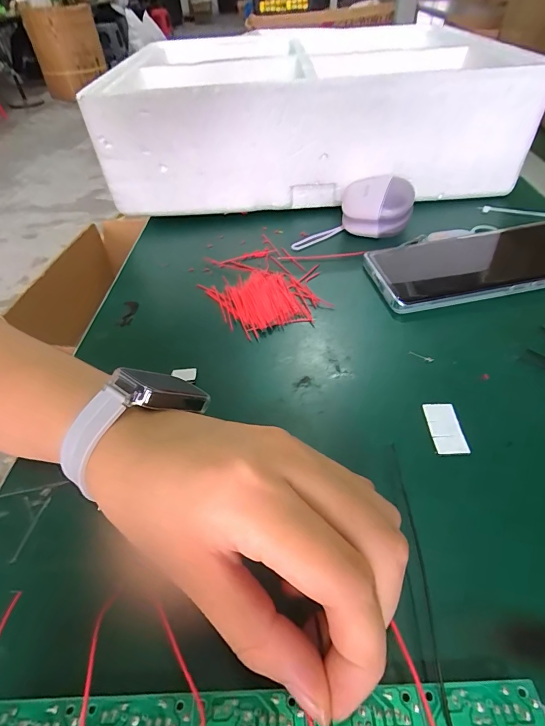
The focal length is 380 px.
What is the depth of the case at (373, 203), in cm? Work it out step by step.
Opposite edges: (341, 206), (413, 206)
True size ≈ 6.4 cm
Size in the image = 413 − 341 = 72 px
Distance = focal length × true size / size in the image = 380 × 6.4 / 72 = 33.8 cm
